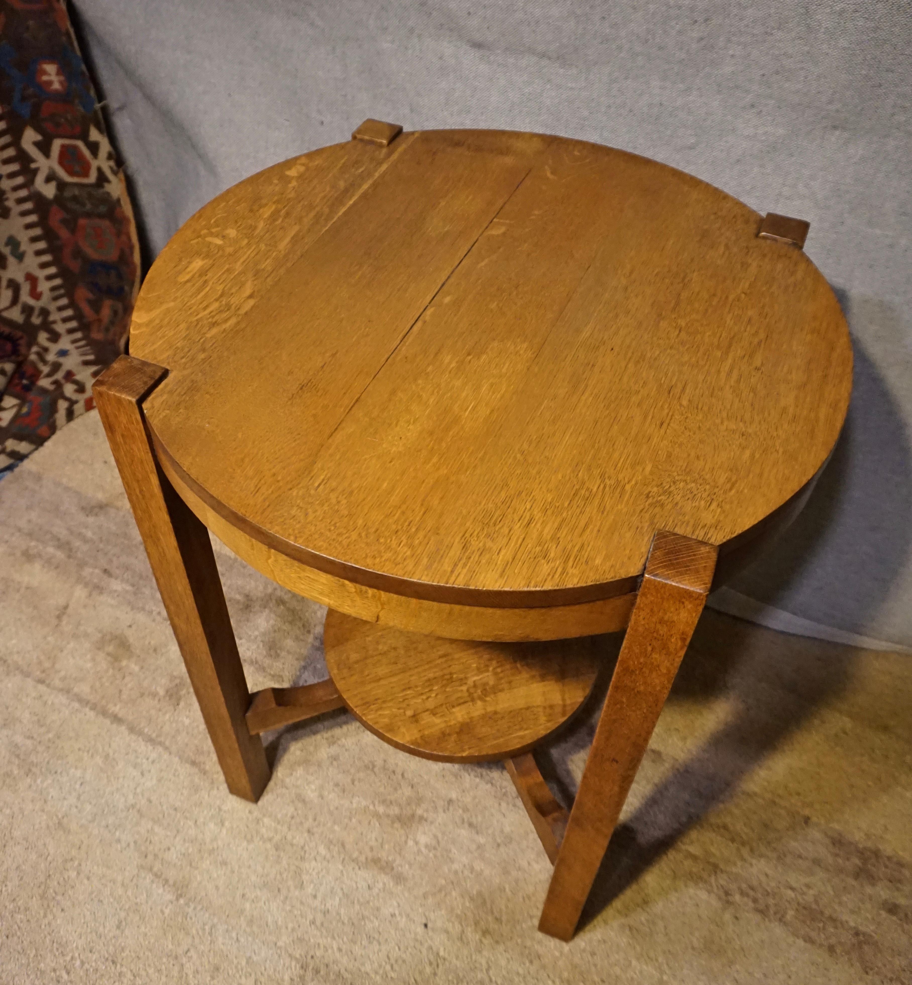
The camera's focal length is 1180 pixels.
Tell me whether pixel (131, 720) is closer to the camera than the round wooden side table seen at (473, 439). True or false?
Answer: False
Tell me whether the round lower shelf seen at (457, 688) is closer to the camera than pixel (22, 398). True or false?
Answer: True
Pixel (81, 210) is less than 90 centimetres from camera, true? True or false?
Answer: False
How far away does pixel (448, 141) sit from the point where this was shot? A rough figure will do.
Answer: 150 centimetres
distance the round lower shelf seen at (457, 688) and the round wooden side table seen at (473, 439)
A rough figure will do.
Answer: 50 centimetres
